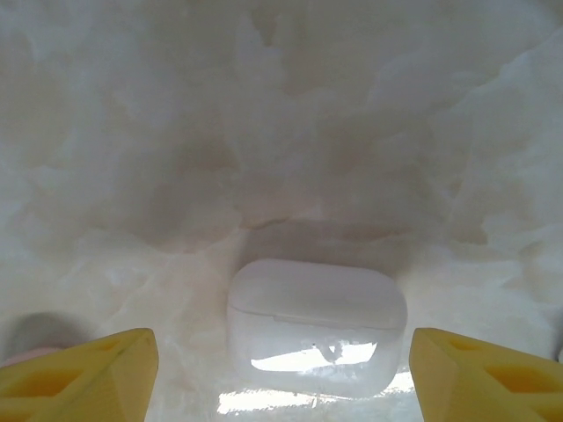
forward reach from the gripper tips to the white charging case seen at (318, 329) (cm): 1.3
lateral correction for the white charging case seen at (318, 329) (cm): right by 1.1
